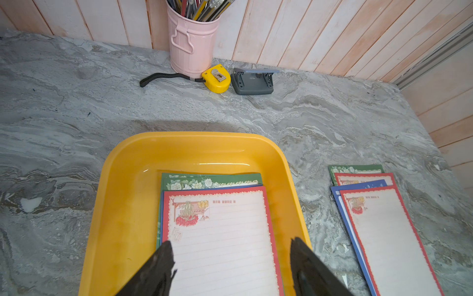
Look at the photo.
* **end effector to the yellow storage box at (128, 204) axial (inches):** 4.3
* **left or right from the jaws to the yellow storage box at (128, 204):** left
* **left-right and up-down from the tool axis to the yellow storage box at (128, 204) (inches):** left: 5.6 and down: 3.0
